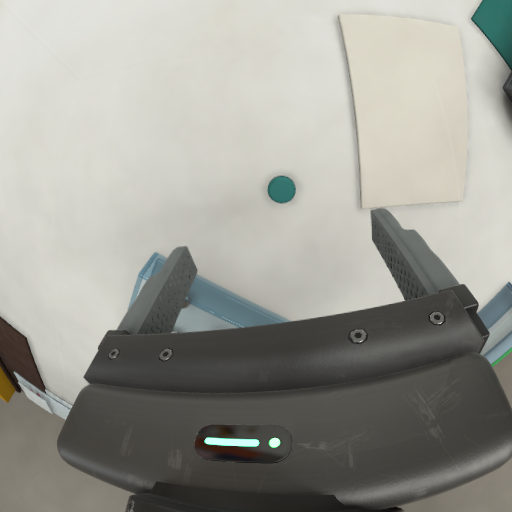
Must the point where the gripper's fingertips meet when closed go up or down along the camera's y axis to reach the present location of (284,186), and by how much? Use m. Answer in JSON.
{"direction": "up", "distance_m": 0.054}

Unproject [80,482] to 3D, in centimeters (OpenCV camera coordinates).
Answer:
(-125.3, 161.8, 105.2)

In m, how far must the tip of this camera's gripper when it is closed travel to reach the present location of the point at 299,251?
0.12

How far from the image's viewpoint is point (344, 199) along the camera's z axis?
0.762ft

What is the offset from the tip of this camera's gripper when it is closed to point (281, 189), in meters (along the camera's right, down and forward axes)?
(0.010, -0.051, 0.076)

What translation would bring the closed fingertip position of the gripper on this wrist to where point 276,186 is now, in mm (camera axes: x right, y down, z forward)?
(5, -54, 75)

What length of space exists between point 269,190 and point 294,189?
2.2cm

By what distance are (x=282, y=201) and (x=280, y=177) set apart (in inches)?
0.88

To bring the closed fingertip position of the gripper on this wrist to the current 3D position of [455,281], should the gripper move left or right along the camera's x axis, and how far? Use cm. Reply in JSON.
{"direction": "right", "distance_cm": 5.7}

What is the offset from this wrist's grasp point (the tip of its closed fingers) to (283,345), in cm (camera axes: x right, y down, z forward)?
(-0.7, 3.0, -9.2)

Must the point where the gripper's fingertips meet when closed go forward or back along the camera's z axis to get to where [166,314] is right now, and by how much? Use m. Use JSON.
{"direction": "back", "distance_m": 0.030}

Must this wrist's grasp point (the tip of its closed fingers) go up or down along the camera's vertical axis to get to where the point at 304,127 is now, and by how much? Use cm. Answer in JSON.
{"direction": "up", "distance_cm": 10.1}

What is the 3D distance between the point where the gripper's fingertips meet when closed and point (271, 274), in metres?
0.14

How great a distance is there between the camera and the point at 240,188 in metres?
0.24

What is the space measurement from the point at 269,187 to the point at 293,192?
0.072 feet

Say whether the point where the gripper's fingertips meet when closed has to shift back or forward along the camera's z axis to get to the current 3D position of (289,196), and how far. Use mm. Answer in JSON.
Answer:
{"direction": "forward", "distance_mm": 78}

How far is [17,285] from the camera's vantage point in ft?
1.20

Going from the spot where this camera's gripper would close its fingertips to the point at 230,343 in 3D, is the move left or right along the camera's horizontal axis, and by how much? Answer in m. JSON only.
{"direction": "left", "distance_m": 0.020}

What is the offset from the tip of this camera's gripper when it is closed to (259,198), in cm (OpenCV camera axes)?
(-1.0, -4.6, 8.9)

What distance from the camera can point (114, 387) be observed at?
59 millimetres
